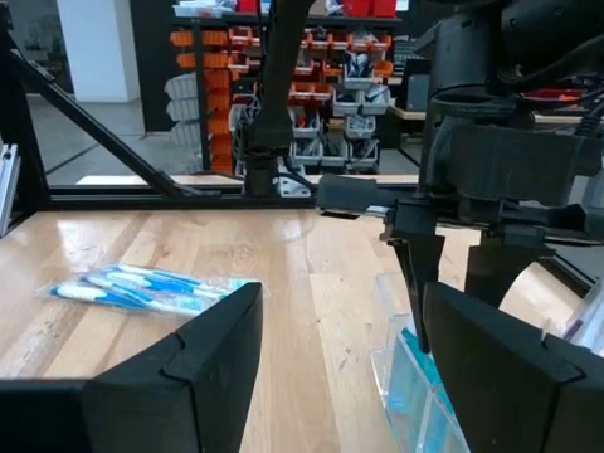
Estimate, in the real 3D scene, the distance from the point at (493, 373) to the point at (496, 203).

Close to 0.171 meters.

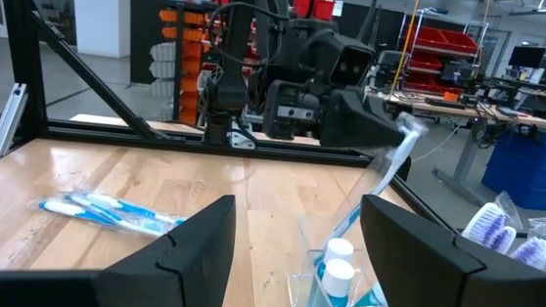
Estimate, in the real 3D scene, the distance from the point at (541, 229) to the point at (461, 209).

Close to 2.647 meters.

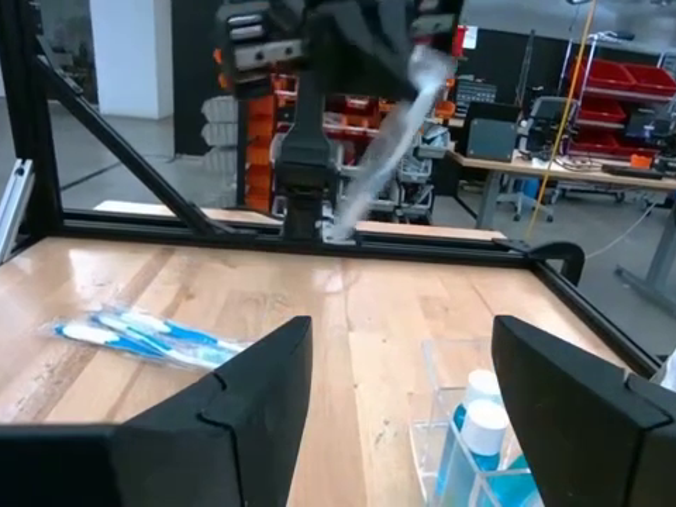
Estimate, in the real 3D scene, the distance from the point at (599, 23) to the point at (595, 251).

Close to 2.708 meters.

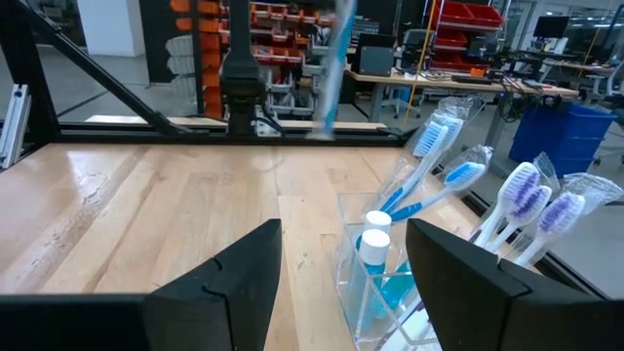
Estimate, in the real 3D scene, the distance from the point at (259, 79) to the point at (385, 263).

Close to 0.459 meters.

